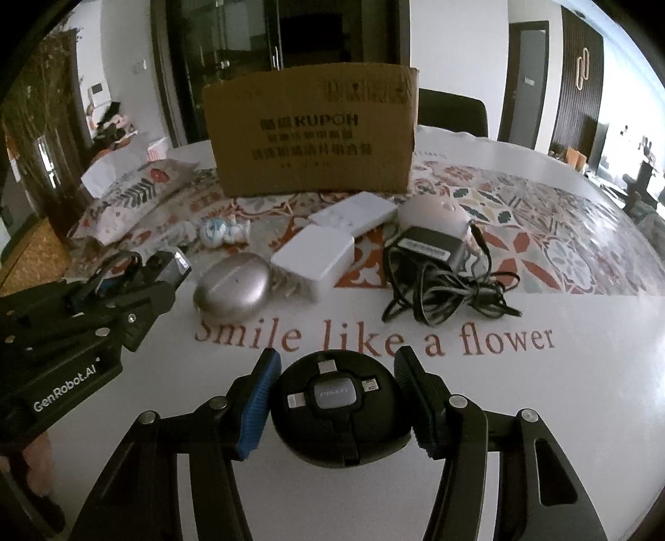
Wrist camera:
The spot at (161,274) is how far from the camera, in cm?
Approximately 12.9 cm.

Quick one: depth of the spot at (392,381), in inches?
Approximately 3.8 in.

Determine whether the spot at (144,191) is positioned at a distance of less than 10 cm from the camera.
No.

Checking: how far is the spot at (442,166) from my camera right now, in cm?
Approximately 35.9 cm.

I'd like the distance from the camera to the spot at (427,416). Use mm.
Approximately 73 mm.

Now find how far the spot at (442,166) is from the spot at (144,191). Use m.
Approximately 0.466 m.

